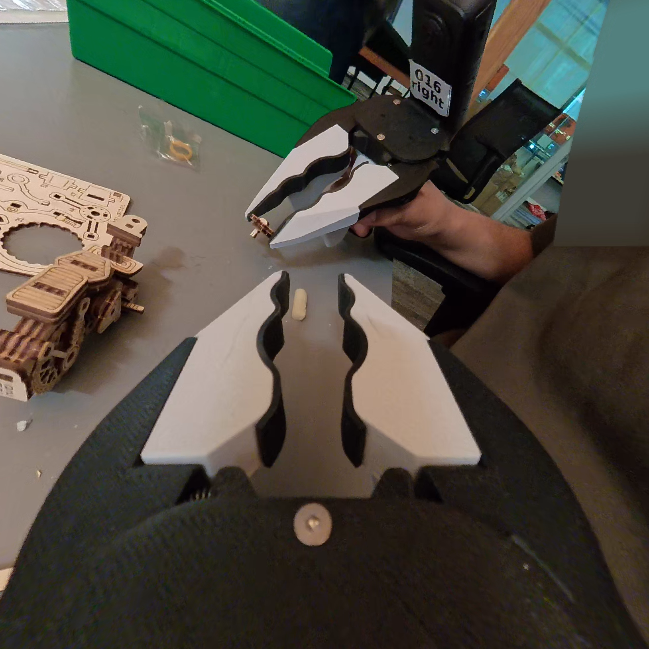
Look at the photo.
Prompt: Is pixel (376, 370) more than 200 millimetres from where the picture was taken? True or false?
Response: False

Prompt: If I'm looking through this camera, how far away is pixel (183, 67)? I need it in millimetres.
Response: About 307 millimetres

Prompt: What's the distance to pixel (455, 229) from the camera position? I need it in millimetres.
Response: About 333 millimetres

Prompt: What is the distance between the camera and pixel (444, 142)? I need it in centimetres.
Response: About 23 centimetres

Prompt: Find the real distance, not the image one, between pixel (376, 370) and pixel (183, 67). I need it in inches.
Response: About 15 inches

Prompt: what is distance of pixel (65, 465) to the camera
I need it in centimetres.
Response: About 12 centimetres

